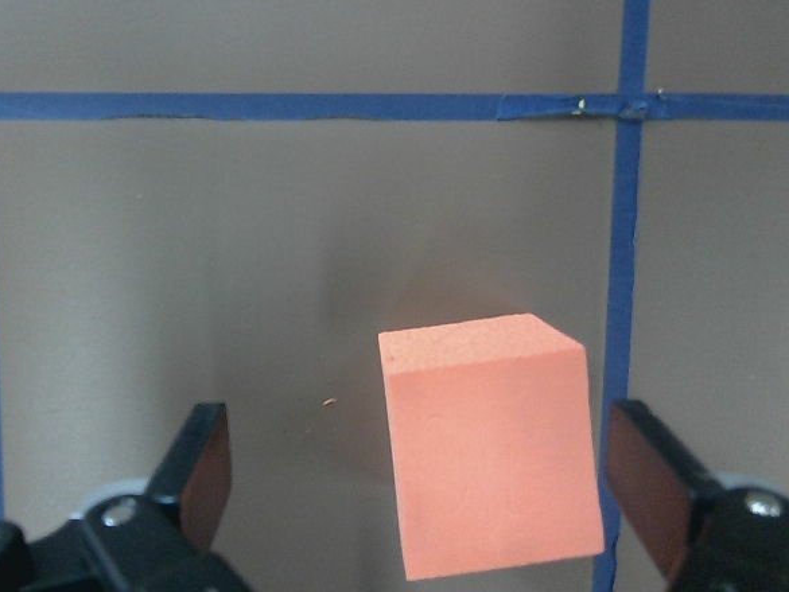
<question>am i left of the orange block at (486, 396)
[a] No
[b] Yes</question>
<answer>[b] Yes</answer>
